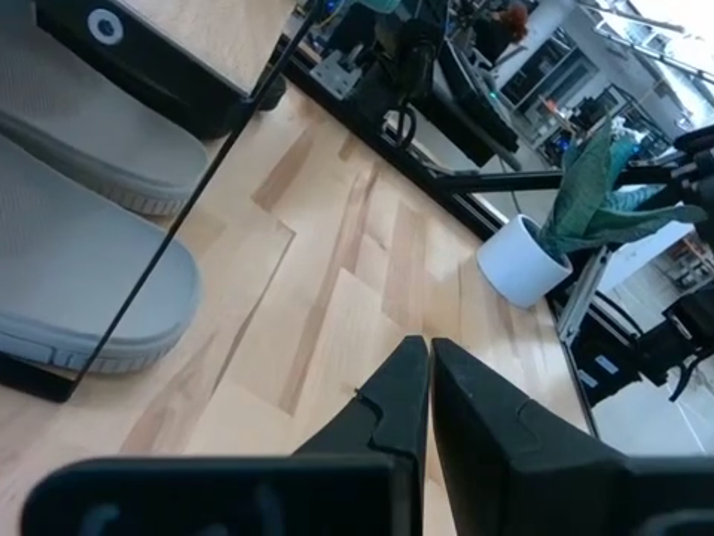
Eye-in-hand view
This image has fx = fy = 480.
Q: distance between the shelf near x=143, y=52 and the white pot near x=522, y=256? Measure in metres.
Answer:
0.490m.
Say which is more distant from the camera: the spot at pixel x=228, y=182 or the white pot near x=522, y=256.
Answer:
The white pot near x=522, y=256.
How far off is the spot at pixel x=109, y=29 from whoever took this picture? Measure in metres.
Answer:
0.119m.
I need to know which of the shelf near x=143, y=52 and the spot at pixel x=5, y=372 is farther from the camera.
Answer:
The spot at pixel x=5, y=372.
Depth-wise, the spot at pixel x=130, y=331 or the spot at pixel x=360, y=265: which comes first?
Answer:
The spot at pixel x=130, y=331.
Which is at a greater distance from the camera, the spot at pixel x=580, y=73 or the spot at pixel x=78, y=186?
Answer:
The spot at pixel x=580, y=73.
